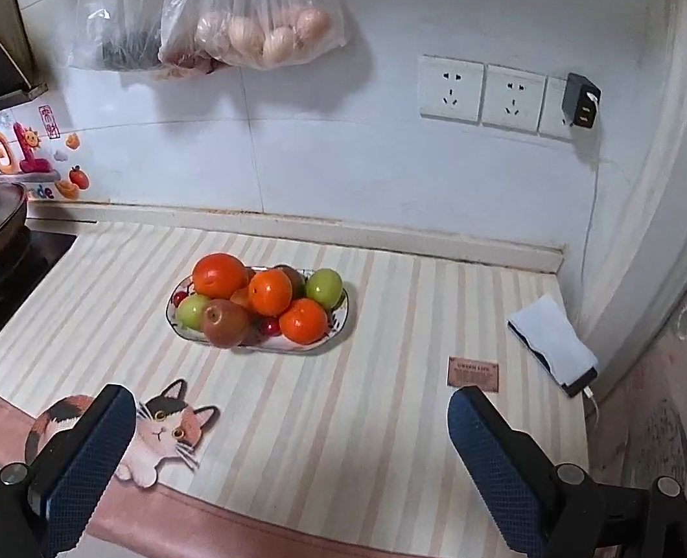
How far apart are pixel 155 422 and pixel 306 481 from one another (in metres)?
0.215

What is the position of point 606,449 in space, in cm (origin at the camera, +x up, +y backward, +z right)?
(-34.7, -64.6, 56.2)

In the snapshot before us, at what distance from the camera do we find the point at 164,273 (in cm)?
67.8

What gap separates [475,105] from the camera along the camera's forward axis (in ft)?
1.672

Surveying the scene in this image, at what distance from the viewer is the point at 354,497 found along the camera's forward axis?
0.408 m

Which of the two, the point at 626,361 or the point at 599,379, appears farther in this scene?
the point at 599,379

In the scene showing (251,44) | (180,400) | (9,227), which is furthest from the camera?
(9,227)

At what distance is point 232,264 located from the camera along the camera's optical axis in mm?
584

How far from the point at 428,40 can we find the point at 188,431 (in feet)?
1.979

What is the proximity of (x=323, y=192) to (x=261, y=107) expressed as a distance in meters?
0.179

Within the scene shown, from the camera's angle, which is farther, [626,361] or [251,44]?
[626,361]

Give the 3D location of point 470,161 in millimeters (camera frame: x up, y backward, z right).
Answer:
(179, -577, 199)

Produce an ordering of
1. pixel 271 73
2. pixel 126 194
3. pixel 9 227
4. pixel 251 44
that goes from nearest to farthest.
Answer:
pixel 251 44 < pixel 271 73 < pixel 9 227 < pixel 126 194

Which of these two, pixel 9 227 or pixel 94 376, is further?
pixel 9 227

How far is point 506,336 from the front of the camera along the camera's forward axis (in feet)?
1.882

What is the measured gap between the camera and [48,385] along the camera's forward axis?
1.602 feet

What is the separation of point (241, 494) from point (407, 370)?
0.271 meters

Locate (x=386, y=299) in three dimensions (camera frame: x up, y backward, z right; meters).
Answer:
(-0.032, -0.631, 0.068)

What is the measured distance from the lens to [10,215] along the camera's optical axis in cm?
57.6

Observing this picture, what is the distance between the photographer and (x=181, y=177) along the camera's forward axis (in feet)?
2.286

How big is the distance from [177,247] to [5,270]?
382 millimetres

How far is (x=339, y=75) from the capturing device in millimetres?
520

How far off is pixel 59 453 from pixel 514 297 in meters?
0.664
